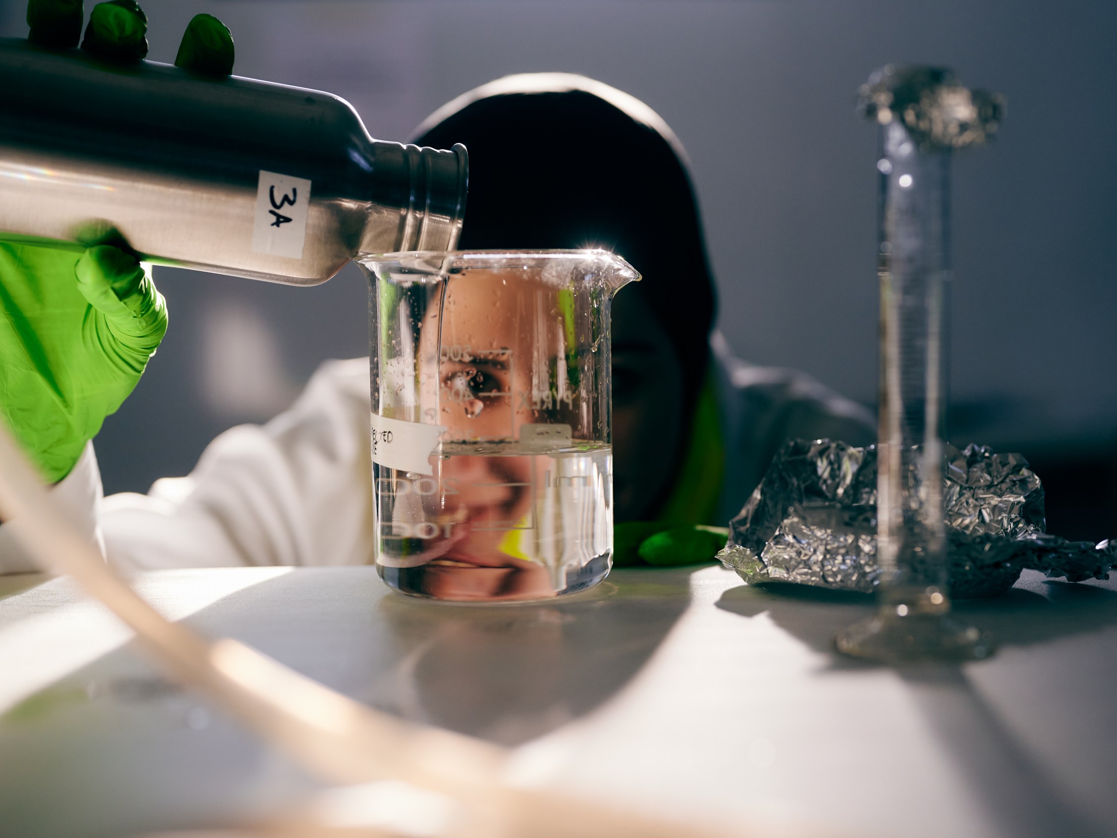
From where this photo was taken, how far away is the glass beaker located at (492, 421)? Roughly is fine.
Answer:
293mm.
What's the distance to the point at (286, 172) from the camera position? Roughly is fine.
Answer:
300mm.
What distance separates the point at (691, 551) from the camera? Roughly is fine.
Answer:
359mm.
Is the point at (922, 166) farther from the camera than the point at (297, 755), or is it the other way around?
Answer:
The point at (922, 166).
